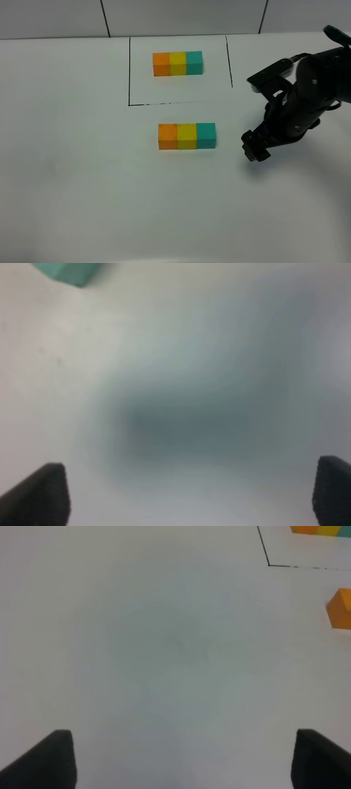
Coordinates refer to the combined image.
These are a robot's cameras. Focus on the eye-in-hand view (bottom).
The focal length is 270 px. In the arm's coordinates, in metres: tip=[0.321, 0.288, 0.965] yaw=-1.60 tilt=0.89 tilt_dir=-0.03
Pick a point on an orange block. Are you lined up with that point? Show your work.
Orange block: pixel (340, 608)
Spot straight below the gripper: (173, 781)
Gap right in the picture ≈ 0.228 m
Gap up in the picture ≈ 0.217 m
Picture right, in the arm's axes = (cos(yaw), sin(yaw)) = (cos(-1.60), sin(-1.60)) = (-0.029, -1.000)
Picture up, in the arm's axes = (-sin(yaw), cos(yaw)) = (1.000, -0.029)
Move = gap right · picture right + gap up · picture up = 0.228 · (-0.029, -1.000) + 0.217 · (1.000, -0.029) = (0.210, -0.234) m
New position = tip + move = (0.321, 0.288) + (0.210, -0.234) = (0.531, 0.054) m
Distance to move = √(0.210² + (-0.234)²) = 0.314 m
Lined up (within 0.02 m)? 0.314 ≥ 0.02, so no
